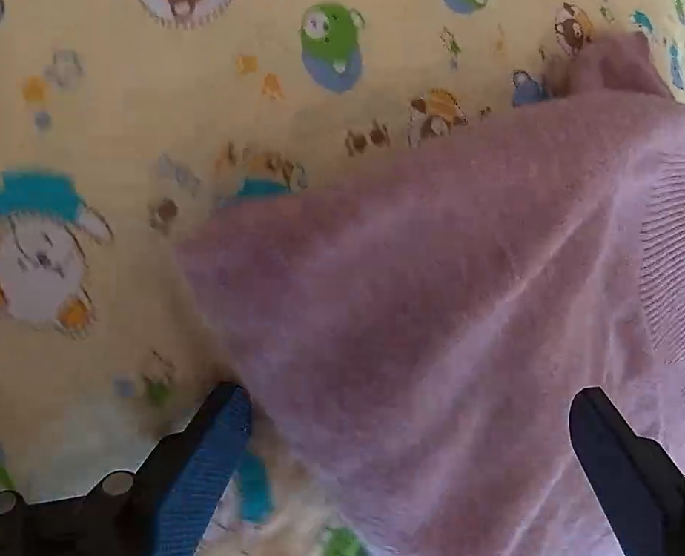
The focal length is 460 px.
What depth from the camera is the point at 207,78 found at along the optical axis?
0.10 m

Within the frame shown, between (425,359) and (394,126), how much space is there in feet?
0.24

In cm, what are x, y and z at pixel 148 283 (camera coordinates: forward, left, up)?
(9.5, 4.3, -0.1)

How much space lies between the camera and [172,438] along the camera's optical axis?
8.7cm

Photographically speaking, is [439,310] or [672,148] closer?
[439,310]

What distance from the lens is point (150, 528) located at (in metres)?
0.07

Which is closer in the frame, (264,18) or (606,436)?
(606,436)

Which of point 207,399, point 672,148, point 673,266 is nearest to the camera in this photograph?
point 207,399

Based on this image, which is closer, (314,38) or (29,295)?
(29,295)

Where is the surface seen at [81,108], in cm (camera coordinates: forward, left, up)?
(8.3, 5.8, 3.5)

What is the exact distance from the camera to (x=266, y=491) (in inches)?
4.46

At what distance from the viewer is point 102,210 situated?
0.09 metres

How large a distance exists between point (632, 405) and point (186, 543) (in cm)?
22.1

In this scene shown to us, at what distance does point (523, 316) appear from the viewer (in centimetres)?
13.0

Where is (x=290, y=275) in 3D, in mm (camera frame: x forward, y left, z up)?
(96, 11, 1)

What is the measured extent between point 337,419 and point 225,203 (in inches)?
2.23

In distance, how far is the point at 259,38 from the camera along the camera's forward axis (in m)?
0.11

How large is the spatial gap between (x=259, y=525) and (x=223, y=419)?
4.0cm

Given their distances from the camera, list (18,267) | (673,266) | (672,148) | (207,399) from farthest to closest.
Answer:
(673,266), (672,148), (207,399), (18,267)

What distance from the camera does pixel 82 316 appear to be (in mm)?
86

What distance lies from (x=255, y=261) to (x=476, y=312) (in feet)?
0.18

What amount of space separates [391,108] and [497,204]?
0.153 ft

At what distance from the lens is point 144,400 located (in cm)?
9.4
